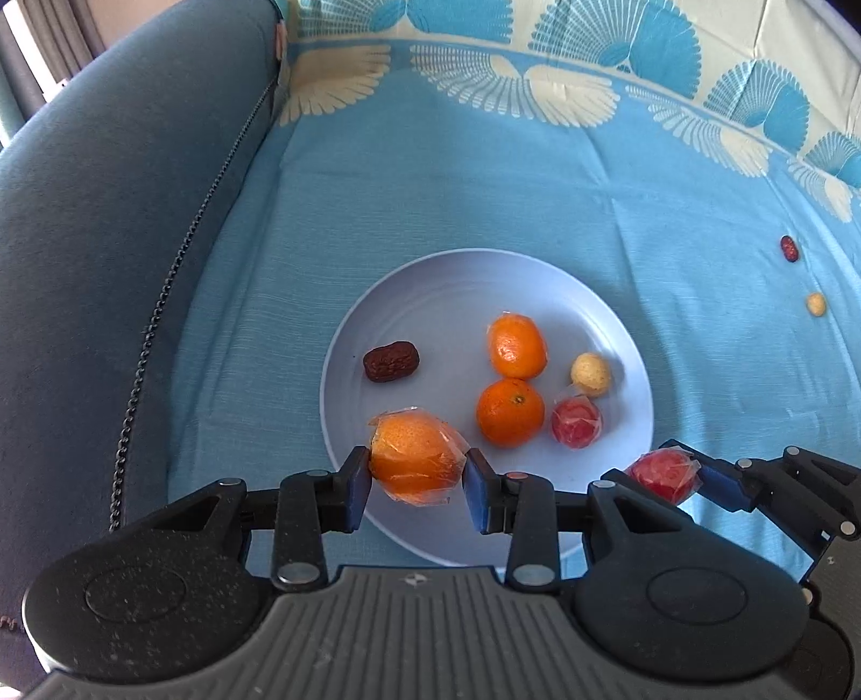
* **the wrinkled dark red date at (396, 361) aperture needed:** 2.0 cm
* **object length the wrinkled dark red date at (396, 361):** 3.2 cm
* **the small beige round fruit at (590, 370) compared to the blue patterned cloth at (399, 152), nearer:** the small beige round fruit
